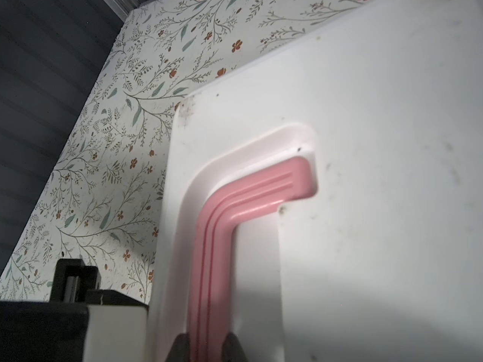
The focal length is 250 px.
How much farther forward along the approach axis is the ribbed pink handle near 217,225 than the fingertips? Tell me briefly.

Something like 3.0 cm.

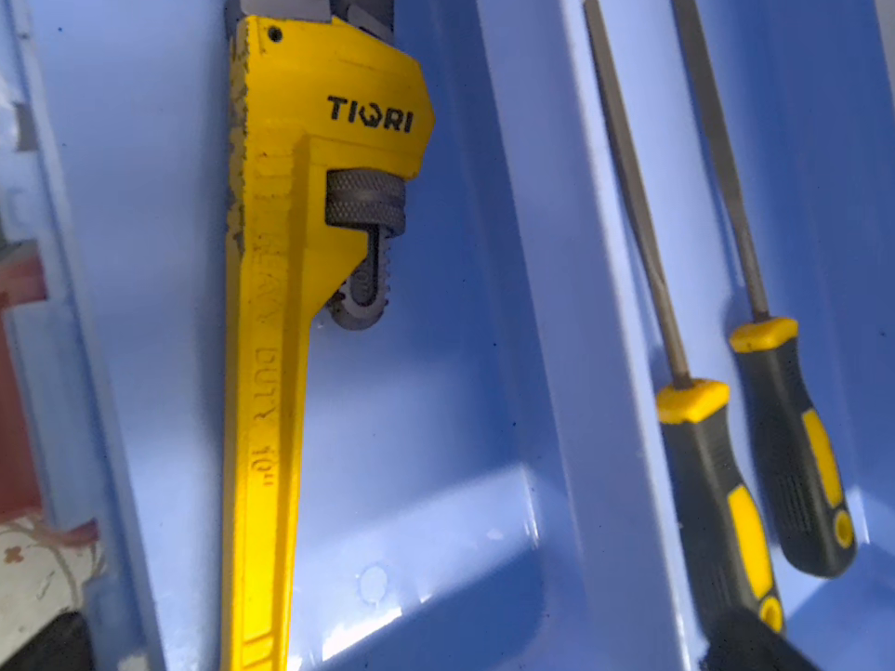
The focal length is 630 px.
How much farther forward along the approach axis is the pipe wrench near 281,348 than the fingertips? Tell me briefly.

Something like 8.7 cm.

